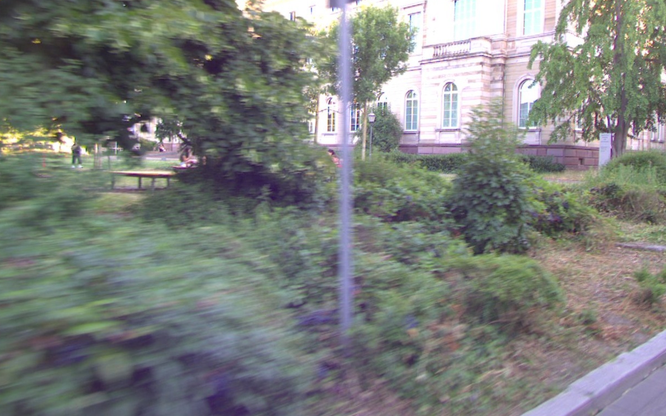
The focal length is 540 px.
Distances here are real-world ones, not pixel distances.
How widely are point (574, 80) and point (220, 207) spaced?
32.0 meters

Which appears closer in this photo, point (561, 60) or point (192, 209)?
point (192, 209)

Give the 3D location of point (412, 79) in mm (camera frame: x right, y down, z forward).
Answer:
(6548, -10193, 44144)

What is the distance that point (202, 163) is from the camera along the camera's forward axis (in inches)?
270

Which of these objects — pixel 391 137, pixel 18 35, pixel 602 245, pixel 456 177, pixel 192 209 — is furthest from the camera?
pixel 391 137

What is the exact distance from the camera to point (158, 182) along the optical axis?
587cm

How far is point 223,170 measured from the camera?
627cm

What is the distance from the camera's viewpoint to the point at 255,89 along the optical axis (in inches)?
234

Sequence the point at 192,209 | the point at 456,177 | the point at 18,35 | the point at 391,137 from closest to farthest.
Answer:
the point at 18,35, the point at 192,209, the point at 456,177, the point at 391,137

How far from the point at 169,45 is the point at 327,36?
2.30 metres

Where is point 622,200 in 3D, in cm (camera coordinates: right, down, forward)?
(597, -16, 1140)

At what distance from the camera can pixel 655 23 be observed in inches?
1016

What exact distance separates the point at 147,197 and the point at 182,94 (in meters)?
1.14

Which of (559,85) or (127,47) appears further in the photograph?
(559,85)

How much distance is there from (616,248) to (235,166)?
5675 millimetres

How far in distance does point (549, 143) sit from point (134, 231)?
3511cm

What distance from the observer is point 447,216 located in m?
7.40

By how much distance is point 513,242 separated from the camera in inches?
283

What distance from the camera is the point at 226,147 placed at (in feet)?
19.8

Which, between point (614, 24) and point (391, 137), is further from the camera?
point (391, 137)

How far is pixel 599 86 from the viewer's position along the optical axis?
3092 cm

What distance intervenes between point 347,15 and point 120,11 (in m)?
2.26

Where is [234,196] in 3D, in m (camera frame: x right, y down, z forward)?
(-1.14, -0.13, 6.26)
